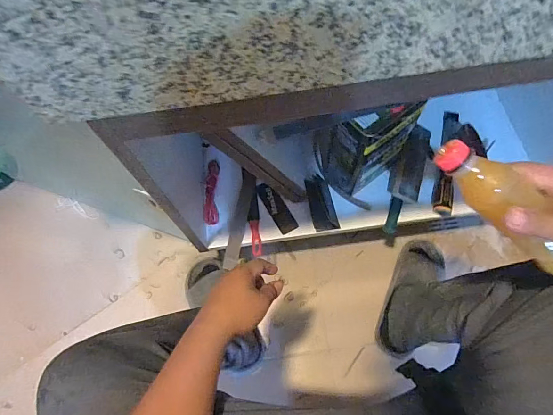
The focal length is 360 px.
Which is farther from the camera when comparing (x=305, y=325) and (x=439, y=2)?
(x=305, y=325)

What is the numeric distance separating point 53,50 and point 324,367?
79.1 centimetres

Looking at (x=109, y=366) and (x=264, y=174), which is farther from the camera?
(x=264, y=174)

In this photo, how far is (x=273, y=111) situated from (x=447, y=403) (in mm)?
446

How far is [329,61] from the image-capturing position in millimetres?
289

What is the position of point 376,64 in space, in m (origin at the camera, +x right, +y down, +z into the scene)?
(0.083, -0.120, 0.299)

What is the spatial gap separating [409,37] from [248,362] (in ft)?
2.215

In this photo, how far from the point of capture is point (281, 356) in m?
0.835

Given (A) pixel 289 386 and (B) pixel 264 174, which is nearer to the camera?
(B) pixel 264 174

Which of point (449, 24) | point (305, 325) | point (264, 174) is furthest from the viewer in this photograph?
point (305, 325)

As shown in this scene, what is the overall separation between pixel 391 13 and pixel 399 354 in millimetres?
674

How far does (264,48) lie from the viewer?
0.268 meters

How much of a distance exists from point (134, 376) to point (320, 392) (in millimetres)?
542

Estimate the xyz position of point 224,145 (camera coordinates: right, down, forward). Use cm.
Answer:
(-8.6, -10.3, 59.1)

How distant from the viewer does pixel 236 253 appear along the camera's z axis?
30.28 inches

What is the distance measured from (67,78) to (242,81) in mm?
133

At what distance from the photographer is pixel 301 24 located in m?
0.253

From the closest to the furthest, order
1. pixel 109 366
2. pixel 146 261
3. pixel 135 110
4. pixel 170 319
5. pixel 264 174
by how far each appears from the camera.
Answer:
pixel 135 110
pixel 109 366
pixel 170 319
pixel 264 174
pixel 146 261

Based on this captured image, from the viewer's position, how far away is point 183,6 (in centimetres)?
22.9

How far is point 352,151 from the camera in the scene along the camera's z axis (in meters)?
0.651

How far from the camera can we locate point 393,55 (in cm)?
29.2

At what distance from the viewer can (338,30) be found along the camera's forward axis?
0.262 m

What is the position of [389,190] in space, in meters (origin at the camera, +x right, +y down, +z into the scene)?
(0.255, -0.038, 0.803)
